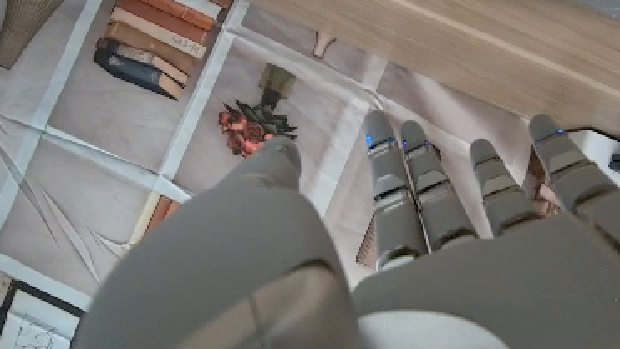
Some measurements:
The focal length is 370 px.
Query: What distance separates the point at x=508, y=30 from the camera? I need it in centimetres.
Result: 24.3 centimetres.
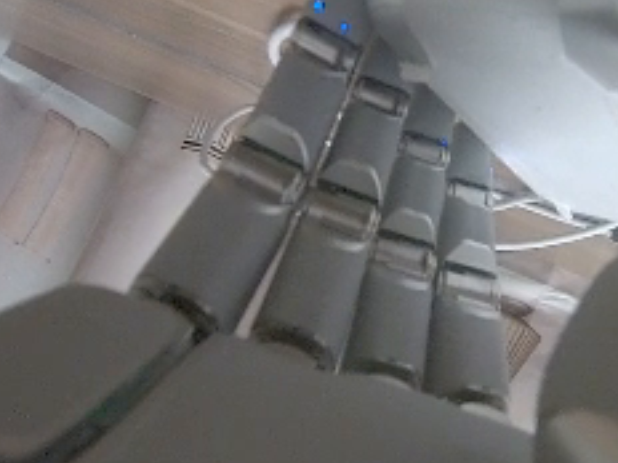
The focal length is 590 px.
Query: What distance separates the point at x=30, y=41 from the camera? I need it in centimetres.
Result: 65.1 centimetres.
